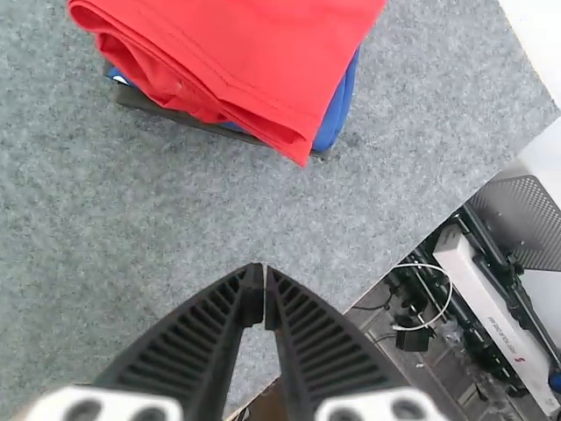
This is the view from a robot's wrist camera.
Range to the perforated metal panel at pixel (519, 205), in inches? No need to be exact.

The perforated metal panel at pixel (519, 205) sits about 38 in away.

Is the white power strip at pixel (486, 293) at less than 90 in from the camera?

yes

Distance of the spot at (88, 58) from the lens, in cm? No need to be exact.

The spot at (88, 58) sits about 25 cm away.

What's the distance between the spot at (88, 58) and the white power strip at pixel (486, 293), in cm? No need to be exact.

roughly 109 cm

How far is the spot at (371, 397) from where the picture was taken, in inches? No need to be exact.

About 3 in from the camera.

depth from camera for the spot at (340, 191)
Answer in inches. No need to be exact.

Depth: 12 in.

